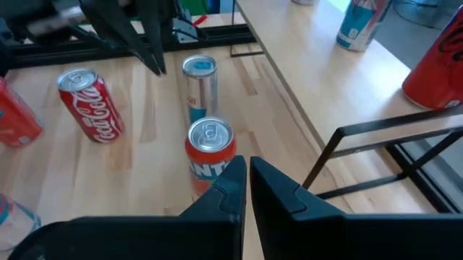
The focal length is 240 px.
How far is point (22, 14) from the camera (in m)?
0.185
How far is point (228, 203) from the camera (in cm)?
6.4
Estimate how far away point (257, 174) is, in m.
0.088
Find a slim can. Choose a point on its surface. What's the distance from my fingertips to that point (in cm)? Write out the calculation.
Where the fingertips would meet: pixel (253, 167), depth ≈ 10.9 cm
Slim can: pixel (199, 86), depth ≈ 35.4 cm
Ahead = object depth − fingertip depth = 35.4 − 10.9 = 24.5 cm
Right of the fingertips ≈ -5.7 cm
Down from the fingertips ≈ -8.0 cm
Straight-line distance = √(ahead² + right² + down²) = √(24.5² + (-5.7)² + (-8.0)²) = 26.4 cm
